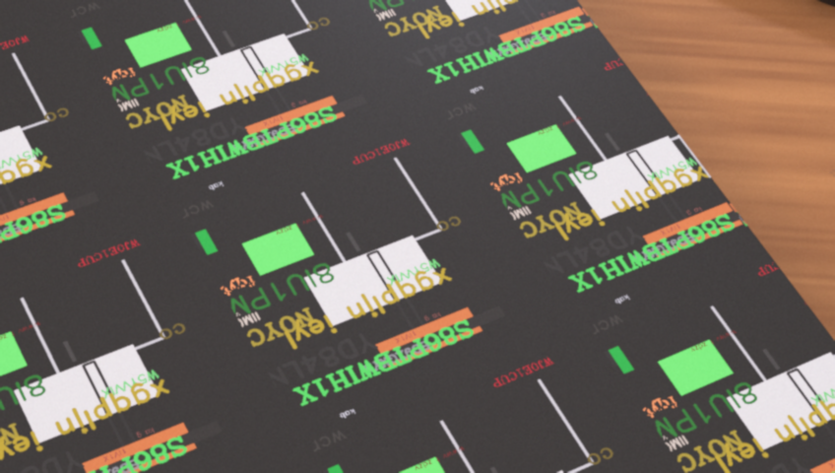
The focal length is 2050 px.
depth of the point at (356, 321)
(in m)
0.412
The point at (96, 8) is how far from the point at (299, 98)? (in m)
0.053
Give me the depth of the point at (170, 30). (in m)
0.458
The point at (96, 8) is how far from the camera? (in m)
0.461
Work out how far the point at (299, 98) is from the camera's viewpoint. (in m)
0.447
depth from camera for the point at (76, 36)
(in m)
0.455
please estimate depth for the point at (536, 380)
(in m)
0.406
